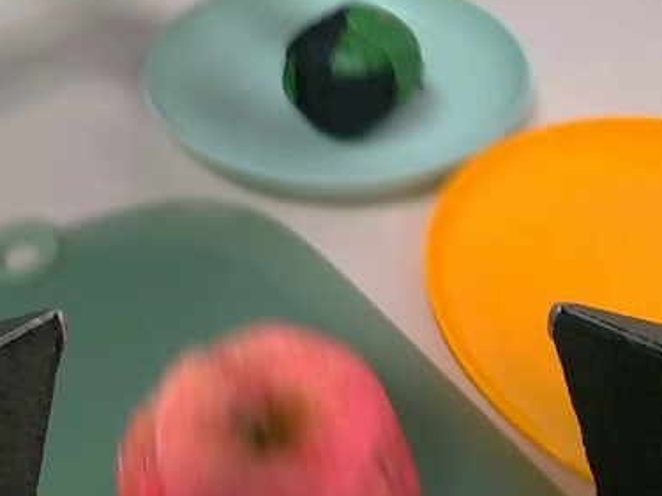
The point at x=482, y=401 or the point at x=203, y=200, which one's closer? The point at x=482, y=401.
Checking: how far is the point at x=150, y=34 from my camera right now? 42.2 cm or so.
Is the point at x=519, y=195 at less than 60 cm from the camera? Yep.
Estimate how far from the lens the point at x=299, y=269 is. I'd say 28.8 cm.
